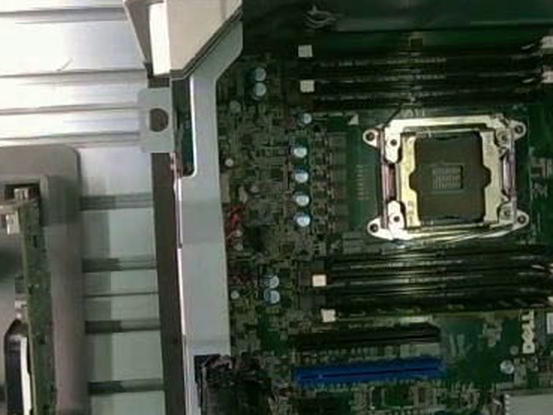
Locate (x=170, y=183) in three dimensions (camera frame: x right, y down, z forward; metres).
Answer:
(-0.064, -0.014, 0.350)

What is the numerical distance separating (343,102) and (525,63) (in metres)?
0.114

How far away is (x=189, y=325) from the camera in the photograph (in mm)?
208

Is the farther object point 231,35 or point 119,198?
point 119,198

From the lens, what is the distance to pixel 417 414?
0.381 m

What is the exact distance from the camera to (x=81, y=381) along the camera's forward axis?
1.194ft

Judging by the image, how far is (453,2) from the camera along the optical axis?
309mm

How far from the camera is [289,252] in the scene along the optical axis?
1.196 feet

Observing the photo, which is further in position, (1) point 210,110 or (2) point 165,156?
(2) point 165,156

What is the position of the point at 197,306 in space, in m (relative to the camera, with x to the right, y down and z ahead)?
(-0.028, 0.035, 0.208)

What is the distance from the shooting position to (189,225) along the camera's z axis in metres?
0.213

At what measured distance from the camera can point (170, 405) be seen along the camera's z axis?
1.185ft

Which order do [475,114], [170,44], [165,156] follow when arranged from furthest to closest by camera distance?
[475,114] → [165,156] → [170,44]

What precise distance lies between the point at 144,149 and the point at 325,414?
0.228 metres

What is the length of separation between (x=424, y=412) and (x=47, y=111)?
30.4 centimetres

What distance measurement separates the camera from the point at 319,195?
14.37 inches

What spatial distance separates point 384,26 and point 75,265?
0.783ft

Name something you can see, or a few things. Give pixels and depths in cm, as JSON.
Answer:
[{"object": "gpu", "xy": [27, 307], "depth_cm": 27.9}, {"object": "motherboard", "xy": [447, 289], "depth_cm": 37.9}]
